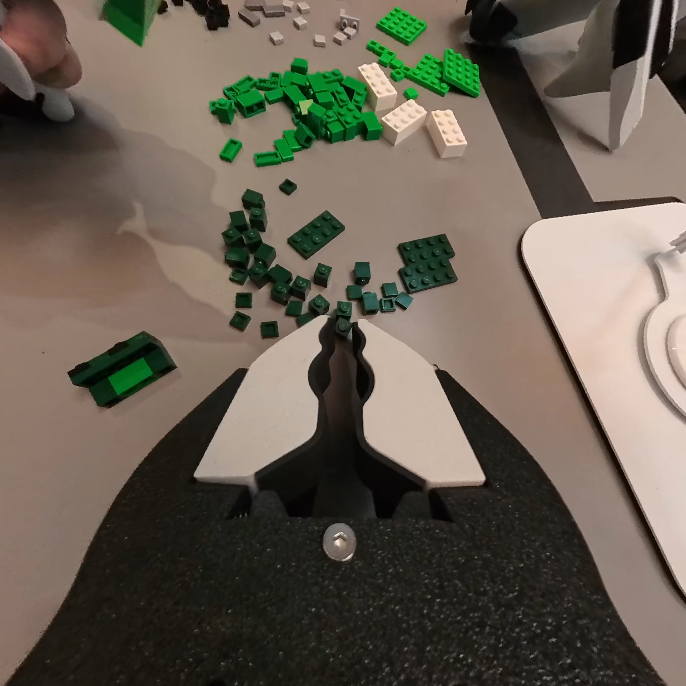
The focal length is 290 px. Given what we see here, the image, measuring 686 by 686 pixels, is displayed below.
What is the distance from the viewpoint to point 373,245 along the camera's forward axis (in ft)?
0.571

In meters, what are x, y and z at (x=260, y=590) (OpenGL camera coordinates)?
(-0.013, -0.038, -0.044)

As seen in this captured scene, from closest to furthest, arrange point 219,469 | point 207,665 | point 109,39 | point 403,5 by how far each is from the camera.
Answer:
point 207,665, point 219,469, point 109,39, point 403,5

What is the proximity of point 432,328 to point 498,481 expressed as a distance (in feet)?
0.352

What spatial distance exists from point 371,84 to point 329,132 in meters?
0.054

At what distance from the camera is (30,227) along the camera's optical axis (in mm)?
151

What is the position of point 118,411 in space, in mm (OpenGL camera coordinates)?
(-101, -31, -129)

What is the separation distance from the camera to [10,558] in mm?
109

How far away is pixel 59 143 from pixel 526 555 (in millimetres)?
277

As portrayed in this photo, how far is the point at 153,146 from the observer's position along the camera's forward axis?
6.93 inches

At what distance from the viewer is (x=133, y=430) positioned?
0.128 metres

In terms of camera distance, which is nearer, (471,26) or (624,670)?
(624,670)

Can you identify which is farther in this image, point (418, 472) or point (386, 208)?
point (386, 208)

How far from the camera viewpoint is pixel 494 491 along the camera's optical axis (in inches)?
2.41

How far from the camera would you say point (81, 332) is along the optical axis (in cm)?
13.8

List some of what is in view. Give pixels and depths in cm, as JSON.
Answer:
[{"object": "dark green sub-assembly", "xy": [122, 371], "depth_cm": 12.7}, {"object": "white stand", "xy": [593, 315], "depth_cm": 17.2}]

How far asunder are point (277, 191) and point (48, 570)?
0.205 meters

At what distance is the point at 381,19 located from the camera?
236 millimetres
